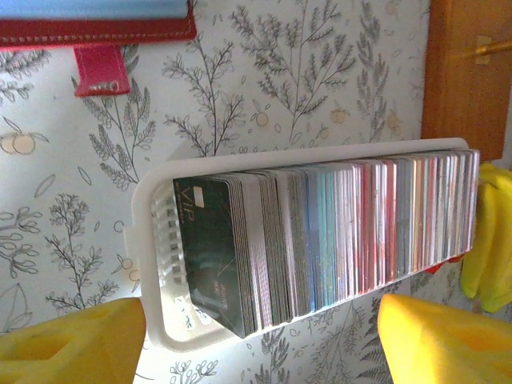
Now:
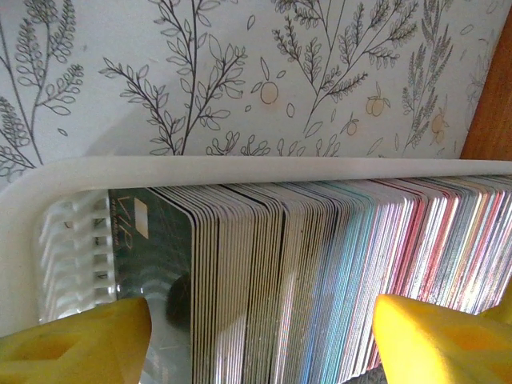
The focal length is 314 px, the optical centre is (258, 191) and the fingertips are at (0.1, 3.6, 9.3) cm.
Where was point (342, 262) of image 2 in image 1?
[318, 208]
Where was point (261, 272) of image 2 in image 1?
[268, 213]
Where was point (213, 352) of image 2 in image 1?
[249, 263]
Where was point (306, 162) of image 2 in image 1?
[287, 153]
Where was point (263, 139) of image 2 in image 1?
[263, 149]
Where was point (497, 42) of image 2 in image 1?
[425, 57]
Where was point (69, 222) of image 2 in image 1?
[154, 212]
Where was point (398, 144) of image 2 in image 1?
[363, 140]
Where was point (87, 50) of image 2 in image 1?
[156, 112]
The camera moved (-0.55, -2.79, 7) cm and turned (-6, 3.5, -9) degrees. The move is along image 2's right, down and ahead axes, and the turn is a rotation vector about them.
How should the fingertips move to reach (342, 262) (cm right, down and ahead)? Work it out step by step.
In image 1: (318, 208)
Lens distortion: small
With the camera's turn undone = (318, 208) rotated by (6, -3.5, 9) degrees = (298, 183)
Parallax in y = 183 - 262 = -79 px
Pixels from centre = 183 - 191 = -8 px
Depth = (focal length * move down - pixels from centre * move ahead) / parallax = (314 * (-2.79) - (-8) * 7) / (-79) = (-876.06 - (-56)) / (-79) = -820.06 / (-79) = 10.4 cm
Right of the camera = (x - centre x) * depth / focal length = (342 - 258) * 10.4 / 314 = 2.8 cm
Down from the camera = (y - centre y) * depth / focal length = (262 - 191) * 10.4 / 314 = 2.4 cm
Offset = (right, down, depth) - fingertips = (2.8, 2.4, 10.4) - (0.1, 3.6, 9.3) = (2.7, -1.2, 1.1) cm
If I closed now, would that point be between the fingertips? maybe
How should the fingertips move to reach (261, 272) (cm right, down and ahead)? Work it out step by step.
In image 1: (268, 213)
Lens distortion: small
With the camera's turn undone = (268, 213) rotated by (6, -3.5, 9) degrees = (248, 180)
Parallax in y = 180 - 272 = -92 px
Pixels from centre = 180 - 191 = -11 px
Depth = (focal length * move down - pixels from centre * move ahead) / parallax = (314 * (-2.79) - (-11) * 7) / (-92) = (-876.06 - (-77)) / (-92) = -799.06 / (-92) = 8.7 cm
Right of the camera = (x - centre x) * depth / focal length = (261 - 258) * 8.7 / 314 = 0.1 cm
Down from the camera = (y - centre y) * depth / focal length = (272 - 191) * 8.7 / 314 = 2.2 cm
Offset = (right, down, depth) - fingertips = (0.1, 2.2, 8.7) - (0.1, 3.6, 9.3) = (0.0, -1.4, -0.6) cm
If I closed now, would that point be between the fingertips? maybe
